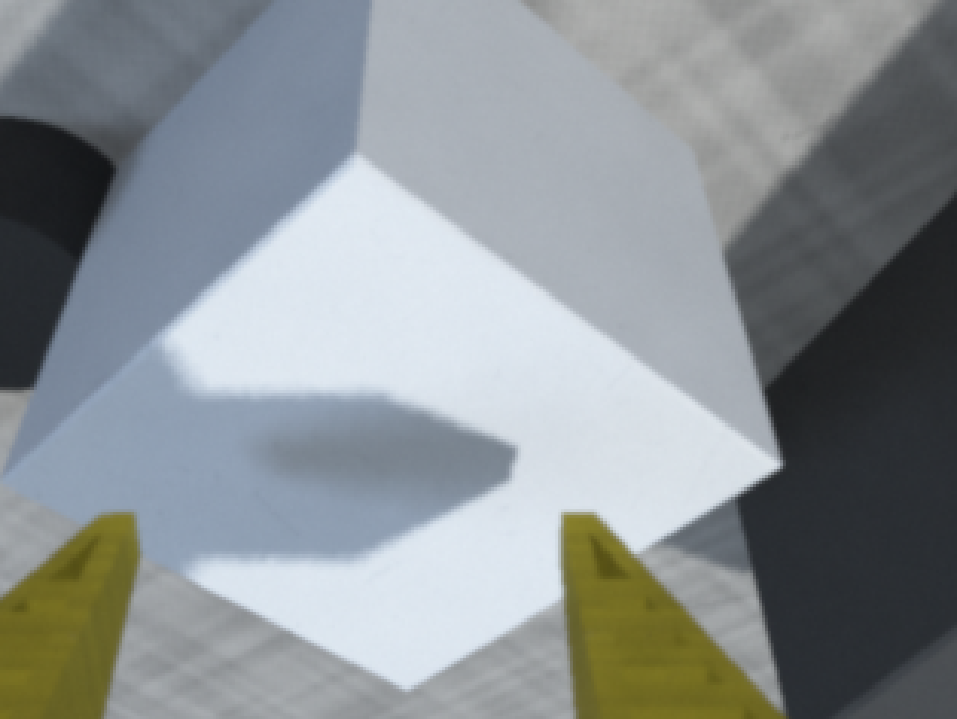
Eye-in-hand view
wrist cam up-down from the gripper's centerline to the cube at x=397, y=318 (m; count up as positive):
+0.019
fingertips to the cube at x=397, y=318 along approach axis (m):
0.007
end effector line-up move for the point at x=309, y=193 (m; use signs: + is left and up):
[+0.003, +0.033]
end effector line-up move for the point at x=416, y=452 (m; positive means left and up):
[-0.006, +0.001]
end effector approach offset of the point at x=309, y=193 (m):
0.005
